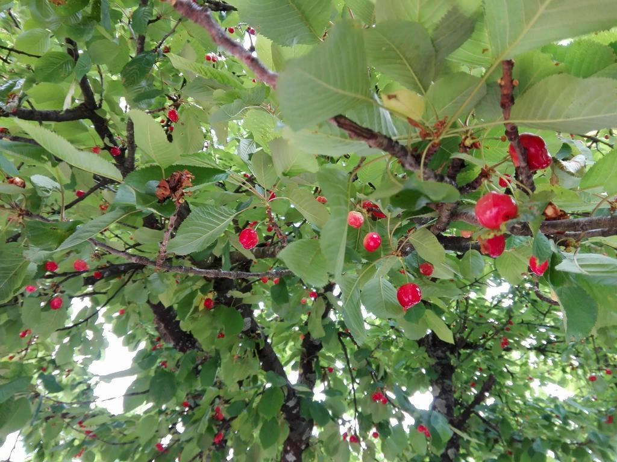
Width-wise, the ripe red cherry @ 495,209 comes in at 1.9cm.
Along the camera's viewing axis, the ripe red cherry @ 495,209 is 22.5cm out.
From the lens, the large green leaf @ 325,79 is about 17.0cm away.
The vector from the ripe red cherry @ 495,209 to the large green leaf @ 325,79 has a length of 11.7cm.
